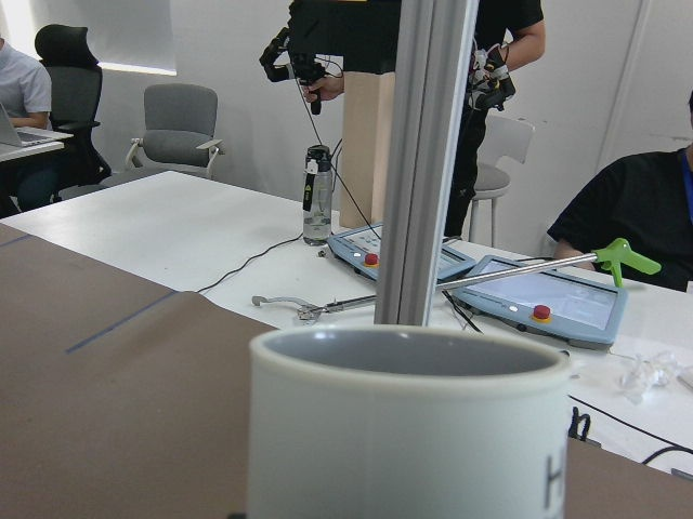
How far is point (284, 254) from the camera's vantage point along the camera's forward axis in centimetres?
118.6

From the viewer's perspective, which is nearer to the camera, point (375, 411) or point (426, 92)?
point (375, 411)

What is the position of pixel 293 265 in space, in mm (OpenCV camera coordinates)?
(-122, 17, 1135)

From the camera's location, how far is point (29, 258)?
902mm

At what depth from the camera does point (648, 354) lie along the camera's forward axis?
0.87 meters

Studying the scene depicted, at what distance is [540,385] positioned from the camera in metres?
0.11

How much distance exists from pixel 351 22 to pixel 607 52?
1418mm

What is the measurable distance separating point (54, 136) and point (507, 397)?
2424mm

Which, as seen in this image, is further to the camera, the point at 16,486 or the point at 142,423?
the point at 142,423

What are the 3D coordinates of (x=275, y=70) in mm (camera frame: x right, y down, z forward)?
(-181, -468, 1250)

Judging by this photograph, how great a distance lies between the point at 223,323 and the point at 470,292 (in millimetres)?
496

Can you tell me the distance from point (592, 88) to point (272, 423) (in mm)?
2369

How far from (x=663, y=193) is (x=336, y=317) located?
919 mm

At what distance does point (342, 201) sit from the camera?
51.98 inches

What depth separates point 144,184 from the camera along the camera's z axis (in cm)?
161.4

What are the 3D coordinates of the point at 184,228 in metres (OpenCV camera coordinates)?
(-0.425, -0.076, 1.302)

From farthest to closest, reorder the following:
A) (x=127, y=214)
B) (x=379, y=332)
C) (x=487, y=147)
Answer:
(x=487, y=147) > (x=127, y=214) > (x=379, y=332)

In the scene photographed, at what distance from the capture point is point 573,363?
0.84 meters

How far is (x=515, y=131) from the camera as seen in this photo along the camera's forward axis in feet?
6.23

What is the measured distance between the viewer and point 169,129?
9.119 ft

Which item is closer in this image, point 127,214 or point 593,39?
point 127,214

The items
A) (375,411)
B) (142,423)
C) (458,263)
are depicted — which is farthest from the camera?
(458,263)

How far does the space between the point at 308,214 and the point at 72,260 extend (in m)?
0.51
